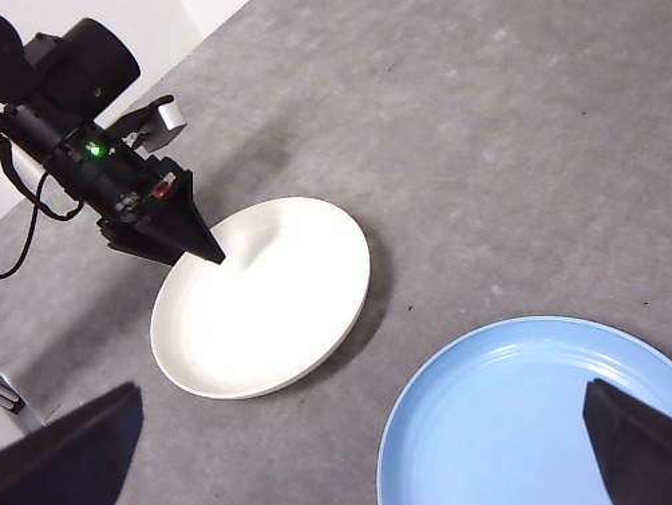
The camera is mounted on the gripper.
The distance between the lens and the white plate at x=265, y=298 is 53 cm.
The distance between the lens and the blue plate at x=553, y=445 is 37 cm.
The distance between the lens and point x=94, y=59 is 46 cm.
